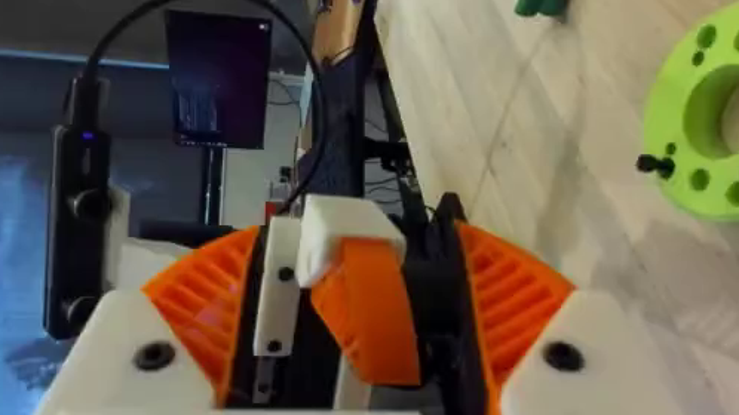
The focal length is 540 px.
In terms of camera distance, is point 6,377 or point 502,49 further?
point 6,377

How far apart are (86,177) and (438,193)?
1.156ft

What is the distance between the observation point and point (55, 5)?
2731mm

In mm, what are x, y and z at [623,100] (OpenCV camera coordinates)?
(142, -60, 312)

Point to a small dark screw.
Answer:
(655, 163)

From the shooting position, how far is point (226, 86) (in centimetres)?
202.7

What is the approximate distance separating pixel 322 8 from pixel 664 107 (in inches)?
71.50

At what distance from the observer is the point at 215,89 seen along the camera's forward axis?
6.668 ft

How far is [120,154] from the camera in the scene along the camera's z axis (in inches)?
109.71

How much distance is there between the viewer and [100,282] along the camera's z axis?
30.9cm

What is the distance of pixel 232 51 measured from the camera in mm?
1909

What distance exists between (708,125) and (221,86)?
195.7 cm

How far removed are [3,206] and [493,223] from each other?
8.558 ft

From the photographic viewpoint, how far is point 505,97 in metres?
0.44

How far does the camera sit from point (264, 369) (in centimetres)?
28.4

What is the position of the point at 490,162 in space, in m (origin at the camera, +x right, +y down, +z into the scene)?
(0.101, -0.038, 0.461)

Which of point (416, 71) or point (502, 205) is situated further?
point (416, 71)

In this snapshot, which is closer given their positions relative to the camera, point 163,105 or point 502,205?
point 502,205
